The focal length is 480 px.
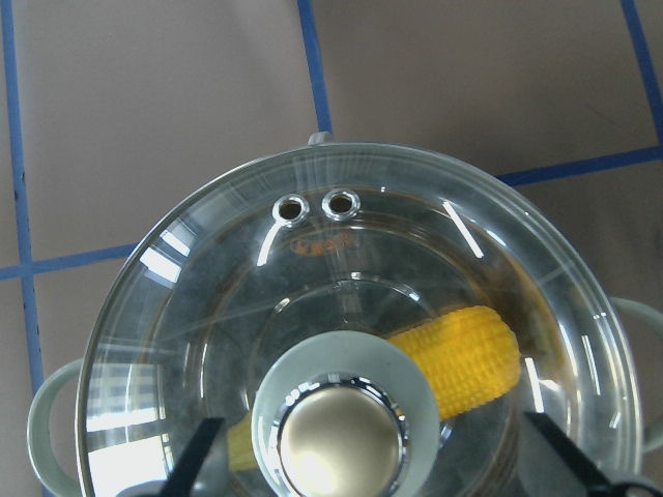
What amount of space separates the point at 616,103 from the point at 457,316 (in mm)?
220

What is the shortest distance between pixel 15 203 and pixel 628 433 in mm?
427

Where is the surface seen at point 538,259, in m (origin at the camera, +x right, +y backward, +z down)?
(0.090, -0.216, 0.006)

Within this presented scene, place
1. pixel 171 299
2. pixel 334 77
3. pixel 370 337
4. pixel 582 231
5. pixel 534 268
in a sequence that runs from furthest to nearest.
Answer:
pixel 334 77 > pixel 582 231 > pixel 171 299 > pixel 534 268 > pixel 370 337

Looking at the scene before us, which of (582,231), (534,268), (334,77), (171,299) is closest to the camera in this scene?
(534,268)

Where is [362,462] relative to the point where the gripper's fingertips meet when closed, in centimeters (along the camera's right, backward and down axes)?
(-0.3, 1.2, 0.7)

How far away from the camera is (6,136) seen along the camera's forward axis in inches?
14.98

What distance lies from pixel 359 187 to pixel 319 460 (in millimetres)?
128

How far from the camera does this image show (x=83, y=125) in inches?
14.81

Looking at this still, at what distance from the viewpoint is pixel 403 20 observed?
0.37m

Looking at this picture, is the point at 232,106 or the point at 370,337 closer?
the point at 370,337

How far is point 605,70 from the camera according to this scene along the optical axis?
352mm

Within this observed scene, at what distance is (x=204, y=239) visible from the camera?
0.24 meters

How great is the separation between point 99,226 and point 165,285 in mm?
166

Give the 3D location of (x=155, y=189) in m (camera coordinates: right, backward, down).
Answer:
(-0.139, -0.366, -0.042)

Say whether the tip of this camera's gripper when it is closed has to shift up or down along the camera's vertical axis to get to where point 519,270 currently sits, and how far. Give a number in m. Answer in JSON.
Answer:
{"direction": "up", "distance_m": 0.048}

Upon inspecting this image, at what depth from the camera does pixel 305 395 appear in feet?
0.50

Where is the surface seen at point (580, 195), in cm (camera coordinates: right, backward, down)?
(17.4, -34.3, -3.6)

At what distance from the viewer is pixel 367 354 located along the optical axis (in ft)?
0.56

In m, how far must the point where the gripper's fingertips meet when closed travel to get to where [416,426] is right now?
0.02

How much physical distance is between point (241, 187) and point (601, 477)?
0.18 metres

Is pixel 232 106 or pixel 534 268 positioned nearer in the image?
pixel 534 268

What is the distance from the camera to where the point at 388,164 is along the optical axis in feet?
0.73

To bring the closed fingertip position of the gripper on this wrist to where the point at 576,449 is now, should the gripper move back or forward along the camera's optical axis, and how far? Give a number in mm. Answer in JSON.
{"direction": "back", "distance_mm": 39}

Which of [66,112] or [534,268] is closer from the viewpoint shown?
[534,268]

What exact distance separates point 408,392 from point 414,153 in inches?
4.18

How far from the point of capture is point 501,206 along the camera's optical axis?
0.21 meters
